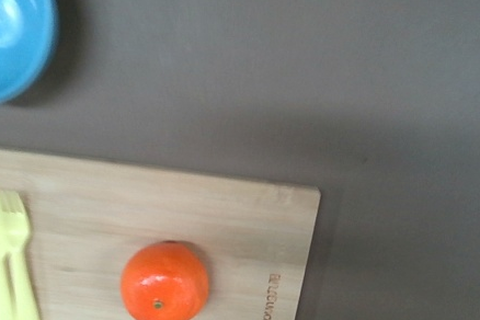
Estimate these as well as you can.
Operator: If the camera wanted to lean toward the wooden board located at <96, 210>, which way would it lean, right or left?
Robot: Left
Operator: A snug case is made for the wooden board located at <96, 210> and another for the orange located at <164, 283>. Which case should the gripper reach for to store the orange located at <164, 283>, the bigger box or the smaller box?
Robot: The smaller box
